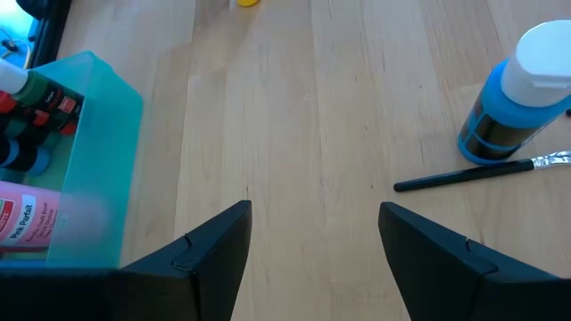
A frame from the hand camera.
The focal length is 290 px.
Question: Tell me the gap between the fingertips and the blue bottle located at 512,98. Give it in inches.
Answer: I estimate 4.0in.

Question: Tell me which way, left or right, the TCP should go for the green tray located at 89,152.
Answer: Left, no doubt.

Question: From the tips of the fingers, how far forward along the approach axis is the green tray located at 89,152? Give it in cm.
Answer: 14.3cm more.

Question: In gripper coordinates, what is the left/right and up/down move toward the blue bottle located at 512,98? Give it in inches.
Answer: Go 3.5in right and 1.5in up.

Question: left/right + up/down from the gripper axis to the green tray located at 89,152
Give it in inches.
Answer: Move 7.3in left and 0.9in down.

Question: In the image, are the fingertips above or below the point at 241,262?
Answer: In the image, the fingertips are above the point at 241,262.

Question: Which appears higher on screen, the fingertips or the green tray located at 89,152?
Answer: The green tray located at 89,152 is higher in the camera image.

